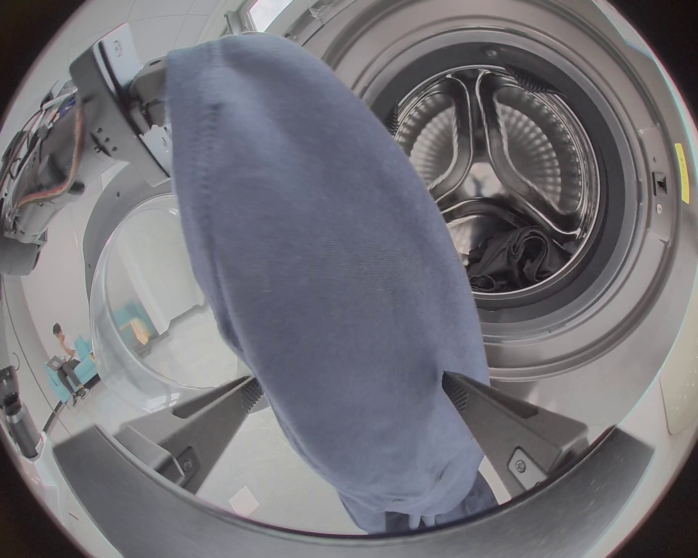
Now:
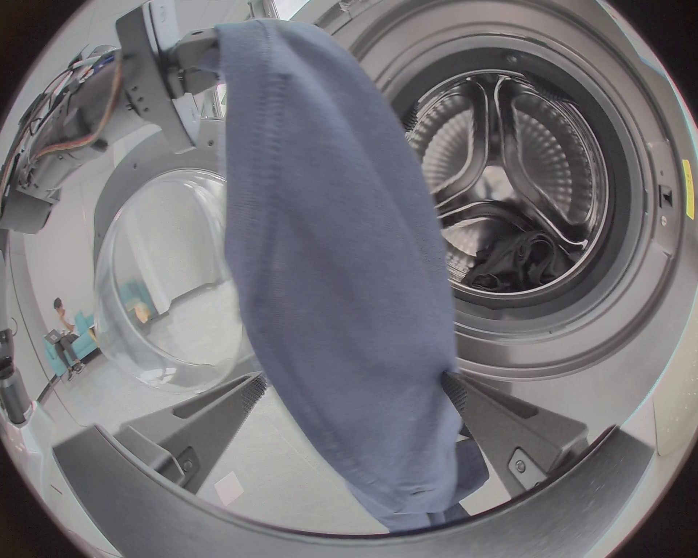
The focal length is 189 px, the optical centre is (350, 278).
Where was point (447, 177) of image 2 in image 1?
[435, 177]
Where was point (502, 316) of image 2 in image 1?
[500, 317]
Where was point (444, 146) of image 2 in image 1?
[428, 146]
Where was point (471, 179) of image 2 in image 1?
[458, 177]
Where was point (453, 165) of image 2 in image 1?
[439, 165]
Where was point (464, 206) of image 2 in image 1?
[454, 205]
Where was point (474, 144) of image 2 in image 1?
[459, 141]
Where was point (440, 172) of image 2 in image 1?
[427, 172]
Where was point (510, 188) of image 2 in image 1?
[498, 183]
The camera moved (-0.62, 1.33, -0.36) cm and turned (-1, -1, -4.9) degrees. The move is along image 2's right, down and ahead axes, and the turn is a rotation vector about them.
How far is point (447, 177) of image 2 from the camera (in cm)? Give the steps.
Same point in image 1: (435, 177)
Lens distortion: too large to triangulate
Estimated depth: about 38.7 cm
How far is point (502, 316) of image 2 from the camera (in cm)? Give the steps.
Same point in image 1: (500, 317)
Lens distortion: too large to triangulate
Estimated depth: about 19.8 cm
